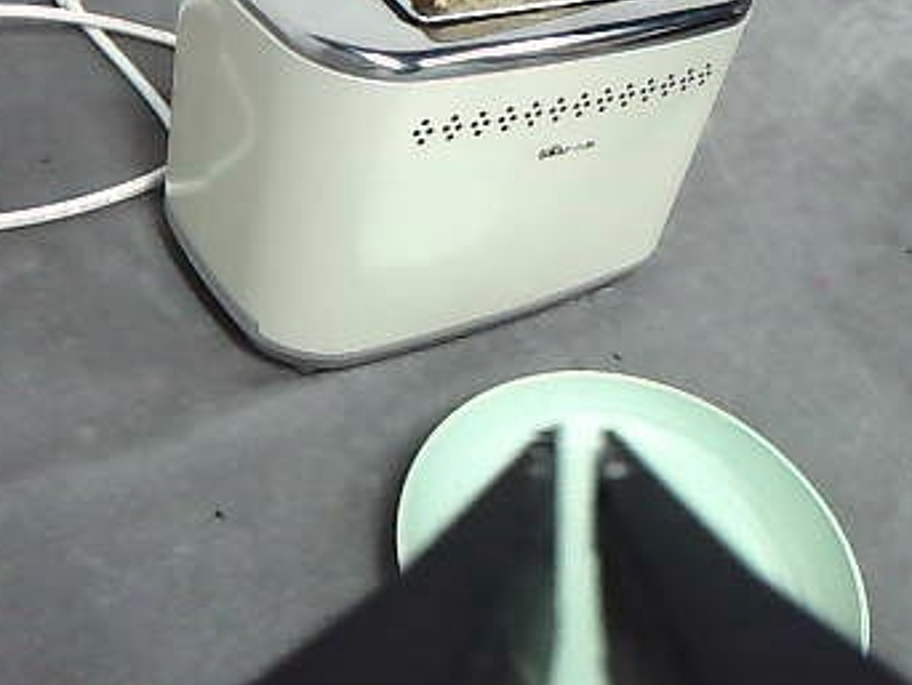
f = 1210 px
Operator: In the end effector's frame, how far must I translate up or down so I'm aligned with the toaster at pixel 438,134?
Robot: 62 millimeters down
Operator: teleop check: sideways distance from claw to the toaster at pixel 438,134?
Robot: 55 millimeters to the left
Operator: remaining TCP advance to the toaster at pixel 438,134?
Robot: 347 millimeters
